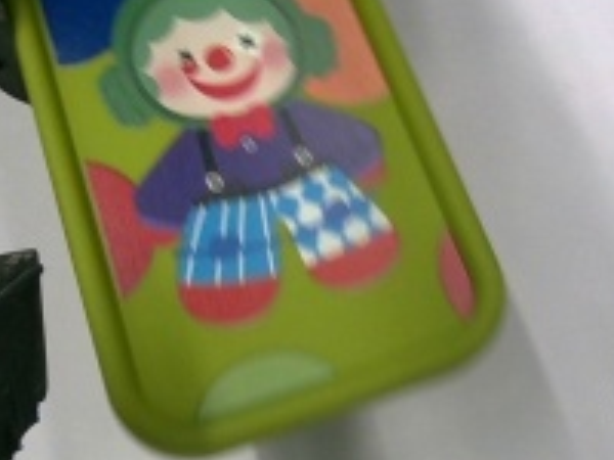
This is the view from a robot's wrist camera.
Prompt: Depth check: which is nearer the camera, pixel column 431, row 391 or pixel column 268, row 271?
Response: Pixel column 268, row 271

Prompt: I need to know if pixel column 158, row 387 is closer than 21 cm to the camera. Return a boolean.
Response: True

Prompt: The case at column 231, row 170 is how far from the camera? A rough figure will do.
Response: Roughly 13 cm

